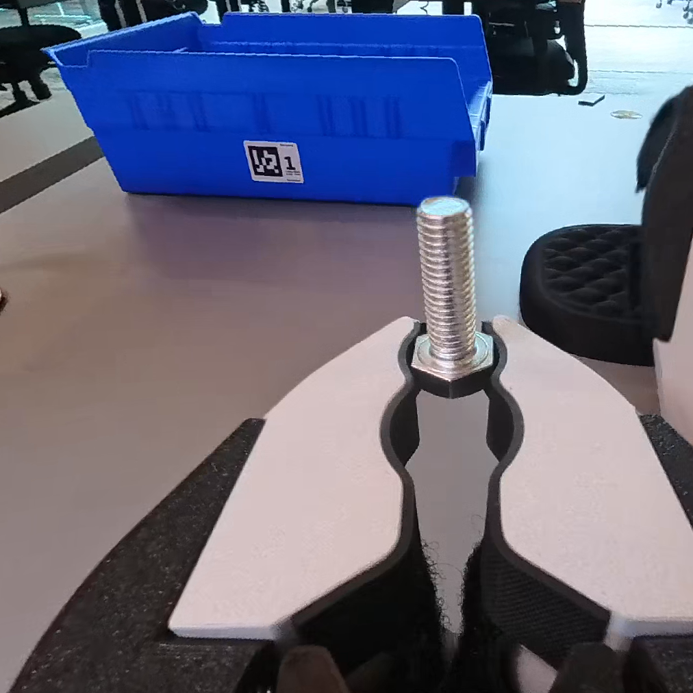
Point [52, 527]: less than 40cm from camera? Return JSON.
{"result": true}
Is point [568, 116] farther from the camera than point [688, 339]? Return JSON.
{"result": true}
Find the difference in distance from the camera, point [592, 164] versus point [181, 470]. [centimeters] Return JSON.
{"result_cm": 23.4}
what is distance between point [688, 339] and point [620, 238]
[centimeters] Return JSON.
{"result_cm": 18.3}
